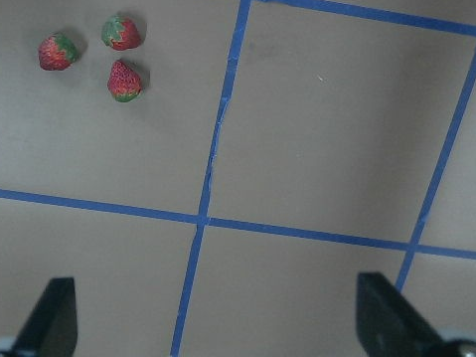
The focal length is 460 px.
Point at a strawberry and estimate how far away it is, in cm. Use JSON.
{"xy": [124, 83], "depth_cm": 42.2}
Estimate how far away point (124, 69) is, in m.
0.429
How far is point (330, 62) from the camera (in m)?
0.446
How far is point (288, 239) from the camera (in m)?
0.502
